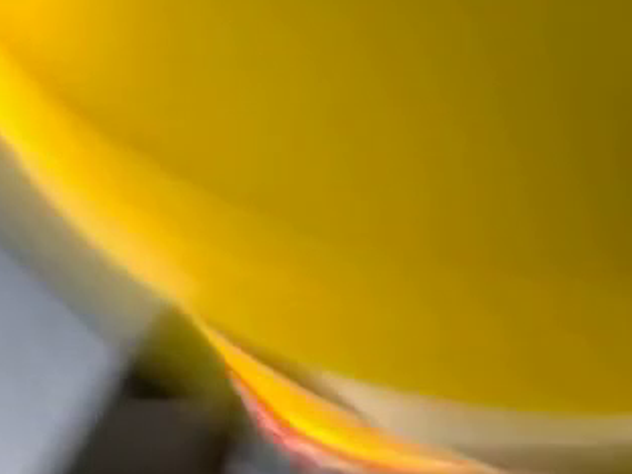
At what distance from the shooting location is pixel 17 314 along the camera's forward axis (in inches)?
10.05

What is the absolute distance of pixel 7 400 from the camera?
0.240 meters

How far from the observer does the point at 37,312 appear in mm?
255

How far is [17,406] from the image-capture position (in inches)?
9.40

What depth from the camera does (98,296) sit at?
0.257 meters

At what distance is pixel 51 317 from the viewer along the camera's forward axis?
254 millimetres

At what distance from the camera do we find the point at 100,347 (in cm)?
24.7

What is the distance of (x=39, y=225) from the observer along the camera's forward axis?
0.274 metres

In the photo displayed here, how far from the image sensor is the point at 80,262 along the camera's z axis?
0.266 meters
